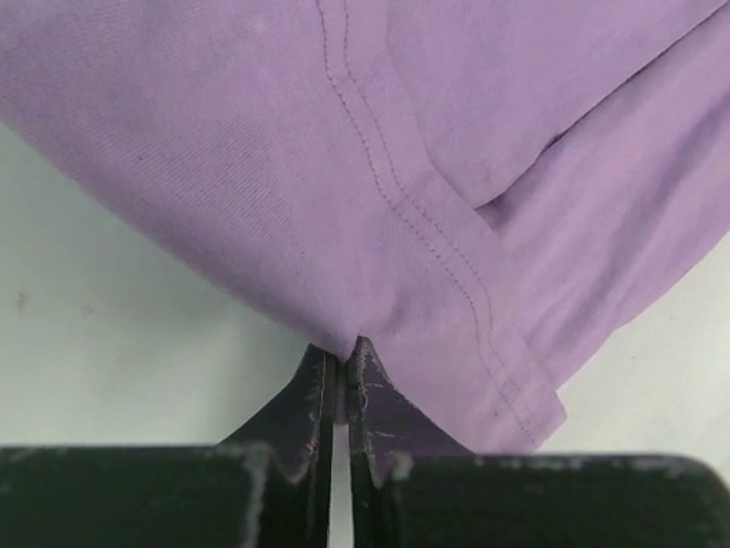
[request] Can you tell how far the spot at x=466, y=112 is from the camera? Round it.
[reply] 16 centimeters
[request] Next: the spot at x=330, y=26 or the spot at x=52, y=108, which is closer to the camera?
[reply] the spot at x=52, y=108
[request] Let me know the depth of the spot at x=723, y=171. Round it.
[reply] 24 centimeters
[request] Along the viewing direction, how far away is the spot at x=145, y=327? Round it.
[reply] 14 centimeters
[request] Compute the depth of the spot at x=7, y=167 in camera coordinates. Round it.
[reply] 11 centimeters
